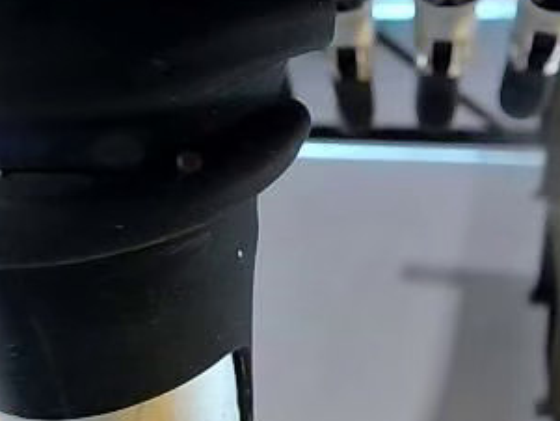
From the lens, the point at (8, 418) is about 78 millimetres away.
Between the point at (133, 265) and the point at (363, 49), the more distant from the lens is the point at (363, 49).
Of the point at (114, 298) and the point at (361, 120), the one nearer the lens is the point at (114, 298).
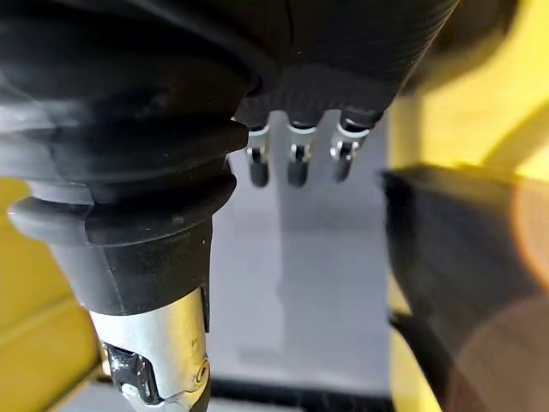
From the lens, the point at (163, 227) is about 58 millimetres away.
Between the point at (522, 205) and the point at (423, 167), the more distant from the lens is the point at (423, 167).
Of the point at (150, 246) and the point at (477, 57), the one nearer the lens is the point at (150, 246).
